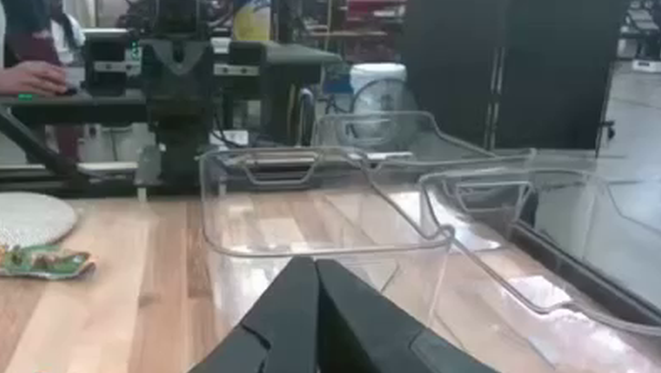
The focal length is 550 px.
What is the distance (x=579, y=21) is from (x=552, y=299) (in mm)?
3669

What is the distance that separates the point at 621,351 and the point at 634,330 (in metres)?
0.020

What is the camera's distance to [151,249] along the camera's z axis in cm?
56.7

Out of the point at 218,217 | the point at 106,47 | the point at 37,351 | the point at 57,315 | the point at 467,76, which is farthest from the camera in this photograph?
the point at 467,76

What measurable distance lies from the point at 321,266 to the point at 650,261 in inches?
116.58

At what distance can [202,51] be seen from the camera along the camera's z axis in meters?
0.548

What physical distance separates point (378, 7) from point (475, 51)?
73.5cm

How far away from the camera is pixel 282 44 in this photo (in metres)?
1.482

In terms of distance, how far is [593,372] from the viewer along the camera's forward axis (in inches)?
16.41

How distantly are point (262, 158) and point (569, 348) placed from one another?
0.518 meters

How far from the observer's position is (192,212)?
67.7 cm

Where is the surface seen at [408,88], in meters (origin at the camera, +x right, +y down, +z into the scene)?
(0.570, -0.738, 4.203)

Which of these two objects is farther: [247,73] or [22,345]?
[247,73]

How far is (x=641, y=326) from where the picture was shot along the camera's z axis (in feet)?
1.535

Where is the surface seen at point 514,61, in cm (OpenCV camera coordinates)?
(119.7, -82.8, 377.4)

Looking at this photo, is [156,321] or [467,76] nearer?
[156,321]

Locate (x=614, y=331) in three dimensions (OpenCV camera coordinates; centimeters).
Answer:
(22.6, 11.7, 46.9)

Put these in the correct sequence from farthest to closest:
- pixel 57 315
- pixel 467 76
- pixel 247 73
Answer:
pixel 467 76, pixel 247 73, pixel 57 315

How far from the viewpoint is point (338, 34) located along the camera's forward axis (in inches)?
156.22

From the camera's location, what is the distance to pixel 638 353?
444mm

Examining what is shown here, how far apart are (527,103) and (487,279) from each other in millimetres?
3583

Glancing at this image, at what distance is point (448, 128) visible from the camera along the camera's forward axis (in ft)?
13.475

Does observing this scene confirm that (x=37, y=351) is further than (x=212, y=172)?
No
